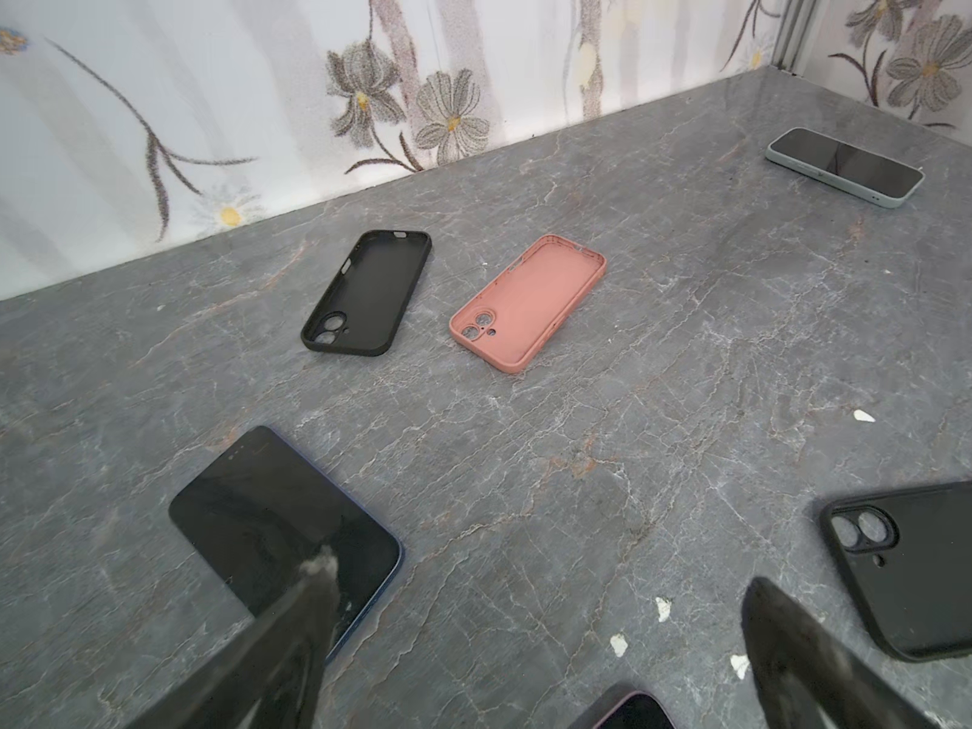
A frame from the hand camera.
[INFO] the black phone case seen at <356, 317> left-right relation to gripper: left
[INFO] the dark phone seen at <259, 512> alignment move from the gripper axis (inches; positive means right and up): (-7, -4)
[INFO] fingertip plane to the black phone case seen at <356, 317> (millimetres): 273
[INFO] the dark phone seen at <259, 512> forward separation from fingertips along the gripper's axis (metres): 0.13
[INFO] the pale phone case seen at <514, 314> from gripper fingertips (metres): 0.27
